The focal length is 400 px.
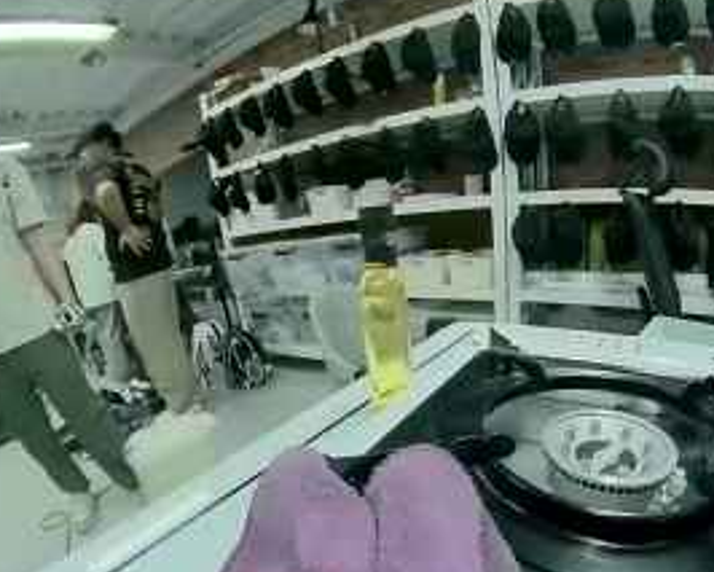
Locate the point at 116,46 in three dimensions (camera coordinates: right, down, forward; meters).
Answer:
(-2.110, -2.206, 3.254)

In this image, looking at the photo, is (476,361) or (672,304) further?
(672,304)

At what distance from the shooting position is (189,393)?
2.25 m

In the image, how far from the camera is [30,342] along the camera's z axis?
1224mm

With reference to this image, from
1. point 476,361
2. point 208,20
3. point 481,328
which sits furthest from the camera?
point 208,20

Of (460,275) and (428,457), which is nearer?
(428,457)

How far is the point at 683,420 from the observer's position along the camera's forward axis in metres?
0.18

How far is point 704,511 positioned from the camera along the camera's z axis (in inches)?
4.38

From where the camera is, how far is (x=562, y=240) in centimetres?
159.4

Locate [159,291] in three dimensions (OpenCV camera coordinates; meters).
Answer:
(-1.083, 0.000, 2.156)

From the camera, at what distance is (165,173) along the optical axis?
3780 mm

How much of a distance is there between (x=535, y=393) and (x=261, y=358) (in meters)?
2.65

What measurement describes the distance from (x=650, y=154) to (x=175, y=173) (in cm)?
368.6

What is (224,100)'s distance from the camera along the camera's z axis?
2788mm

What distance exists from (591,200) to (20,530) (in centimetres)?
292.0

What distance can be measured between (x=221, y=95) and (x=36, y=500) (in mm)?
2744

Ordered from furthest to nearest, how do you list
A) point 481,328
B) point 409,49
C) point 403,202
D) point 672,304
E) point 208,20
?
point 208,20 > point 403,202 > point 409,49 > point 672,304 > point 481,328

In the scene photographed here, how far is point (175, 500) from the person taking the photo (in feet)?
0.99

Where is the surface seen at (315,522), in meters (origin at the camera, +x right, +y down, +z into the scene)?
(-0.011, 0.055, 0.085)

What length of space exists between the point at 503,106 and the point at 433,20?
0.54 meters

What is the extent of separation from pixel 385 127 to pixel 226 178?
1326 millimetres

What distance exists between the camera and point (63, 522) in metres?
1.40

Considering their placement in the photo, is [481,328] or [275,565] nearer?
[275,565]
